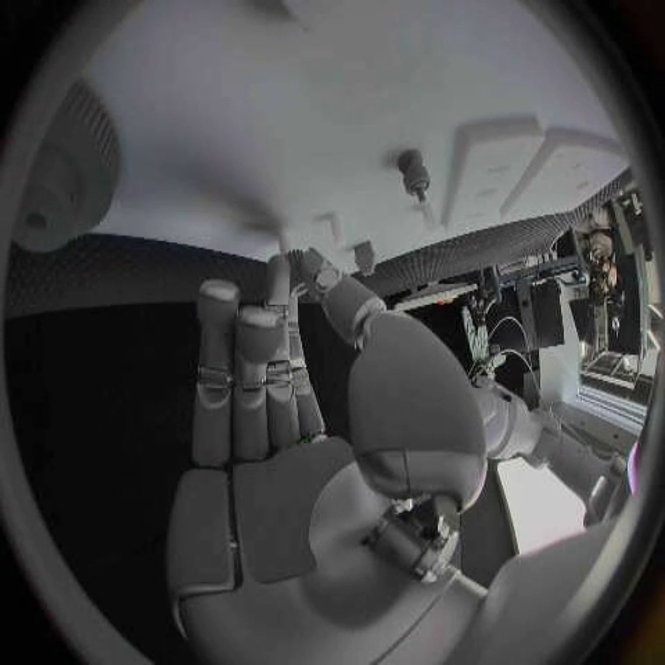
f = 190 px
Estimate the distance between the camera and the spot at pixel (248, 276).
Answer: Looks like 0.189 m.
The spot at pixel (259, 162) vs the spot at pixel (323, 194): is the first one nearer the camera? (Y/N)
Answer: Y
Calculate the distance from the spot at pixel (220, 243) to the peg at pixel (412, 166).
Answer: About 0.122 m.
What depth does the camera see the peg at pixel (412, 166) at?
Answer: That's 0.072 m.
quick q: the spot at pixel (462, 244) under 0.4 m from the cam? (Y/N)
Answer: Y
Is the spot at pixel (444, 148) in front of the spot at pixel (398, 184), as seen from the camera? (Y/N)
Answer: Y
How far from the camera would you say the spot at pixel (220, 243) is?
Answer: Depth: 0.111 m.
